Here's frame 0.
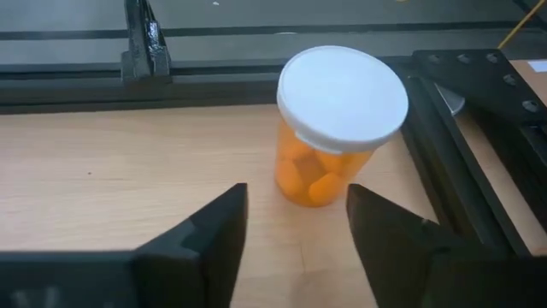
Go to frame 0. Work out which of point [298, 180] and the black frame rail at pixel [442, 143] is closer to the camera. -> point [298, 180]
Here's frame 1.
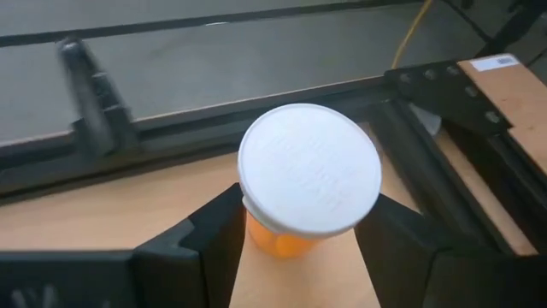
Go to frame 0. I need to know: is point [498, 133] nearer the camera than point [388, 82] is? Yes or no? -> no
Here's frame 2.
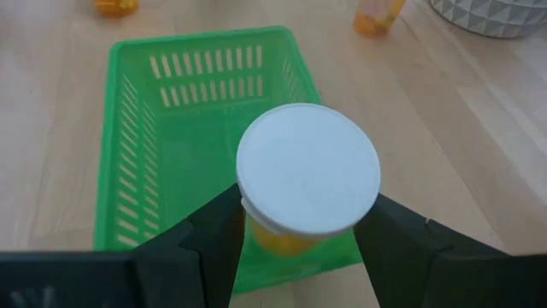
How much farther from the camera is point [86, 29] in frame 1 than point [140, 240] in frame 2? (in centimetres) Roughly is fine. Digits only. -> 121
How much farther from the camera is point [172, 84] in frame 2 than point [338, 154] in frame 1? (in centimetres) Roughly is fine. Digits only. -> 10
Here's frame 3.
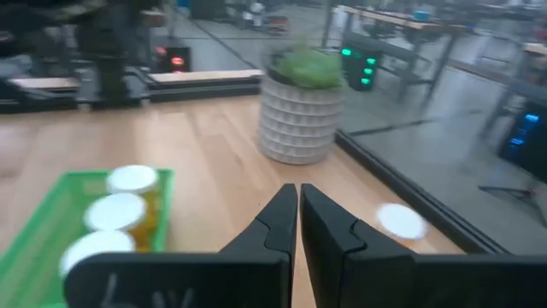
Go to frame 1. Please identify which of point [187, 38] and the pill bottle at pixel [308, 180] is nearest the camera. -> pill bottle at pixel [308, 180]
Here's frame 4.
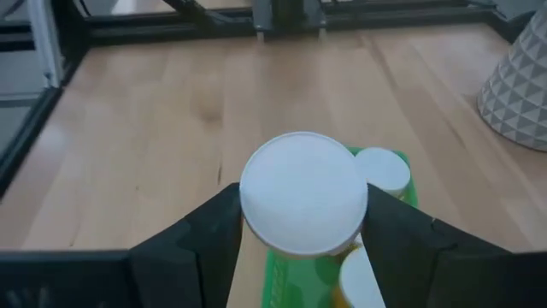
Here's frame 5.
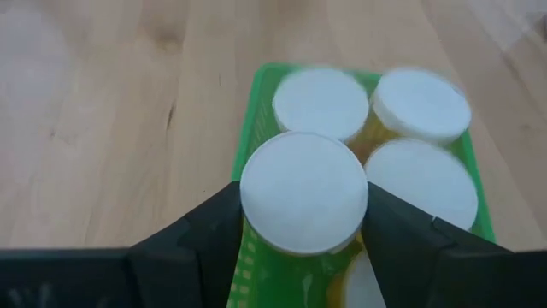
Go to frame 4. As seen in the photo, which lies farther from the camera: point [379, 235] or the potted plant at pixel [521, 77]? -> potted plant at pixel [521, 77]
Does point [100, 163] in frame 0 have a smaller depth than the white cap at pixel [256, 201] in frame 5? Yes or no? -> no
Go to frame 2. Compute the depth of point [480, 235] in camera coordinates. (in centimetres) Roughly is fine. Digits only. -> 18
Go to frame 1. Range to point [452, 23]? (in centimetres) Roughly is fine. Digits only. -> 191
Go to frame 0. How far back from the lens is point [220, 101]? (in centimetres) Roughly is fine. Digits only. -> 17
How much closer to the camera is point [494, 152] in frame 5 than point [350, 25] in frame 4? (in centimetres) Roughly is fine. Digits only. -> 29
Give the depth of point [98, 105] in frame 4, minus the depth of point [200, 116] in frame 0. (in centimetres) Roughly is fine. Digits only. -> 21
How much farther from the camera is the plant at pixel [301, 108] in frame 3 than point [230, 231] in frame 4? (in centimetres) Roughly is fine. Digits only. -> 31
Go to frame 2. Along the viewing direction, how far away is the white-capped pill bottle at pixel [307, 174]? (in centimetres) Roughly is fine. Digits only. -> 8
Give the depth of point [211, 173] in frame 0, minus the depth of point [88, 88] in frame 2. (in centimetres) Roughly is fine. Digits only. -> -7
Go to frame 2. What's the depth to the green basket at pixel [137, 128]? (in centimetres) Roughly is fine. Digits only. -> 17
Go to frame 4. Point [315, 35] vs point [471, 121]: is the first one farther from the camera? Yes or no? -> yes
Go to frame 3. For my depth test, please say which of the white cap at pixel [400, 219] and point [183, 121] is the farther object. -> point [183, 121]
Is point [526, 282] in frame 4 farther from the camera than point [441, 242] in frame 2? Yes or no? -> no
